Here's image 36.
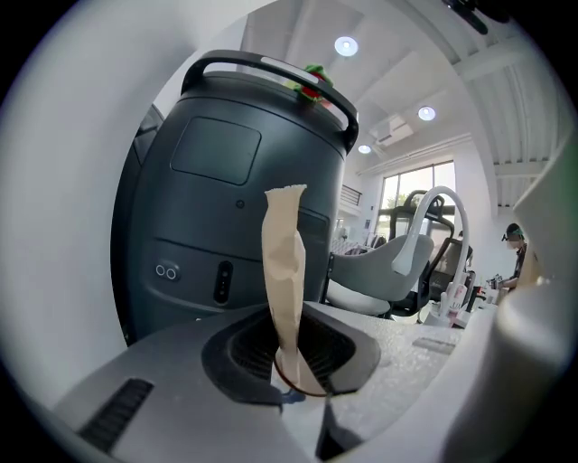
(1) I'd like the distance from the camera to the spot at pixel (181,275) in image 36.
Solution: Approx. 216 mm.
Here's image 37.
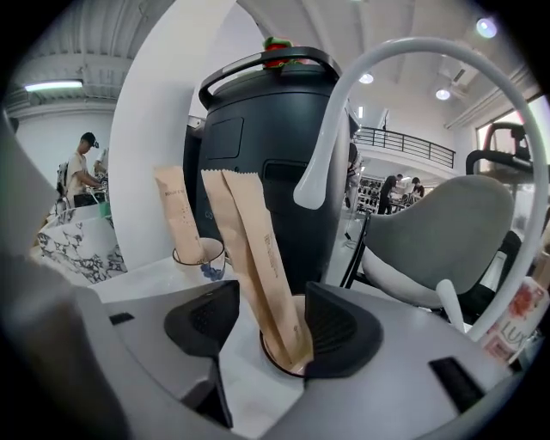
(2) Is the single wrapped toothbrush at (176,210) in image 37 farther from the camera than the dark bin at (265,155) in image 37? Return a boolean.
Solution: False
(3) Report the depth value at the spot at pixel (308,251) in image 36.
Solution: Approx. 308 mm.
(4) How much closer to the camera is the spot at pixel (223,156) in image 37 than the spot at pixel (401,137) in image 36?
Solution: 3144 mm.
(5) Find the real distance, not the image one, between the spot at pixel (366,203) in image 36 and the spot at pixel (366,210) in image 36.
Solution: Approx. 355 mm.
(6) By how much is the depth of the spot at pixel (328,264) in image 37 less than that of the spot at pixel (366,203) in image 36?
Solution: 5552 mm.
